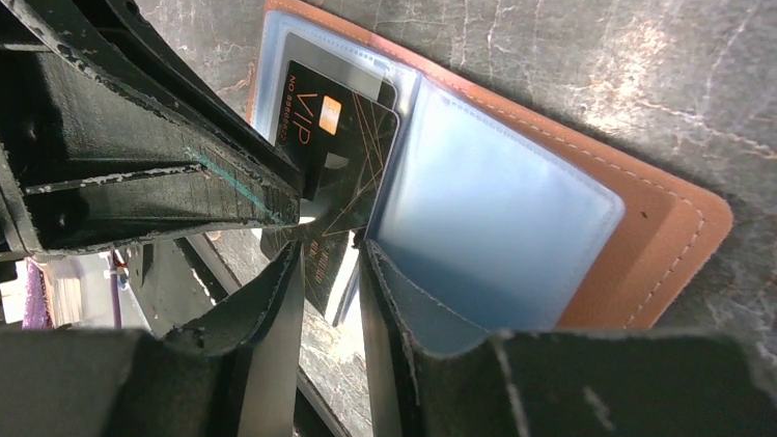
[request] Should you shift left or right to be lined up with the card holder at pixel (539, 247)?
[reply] Right
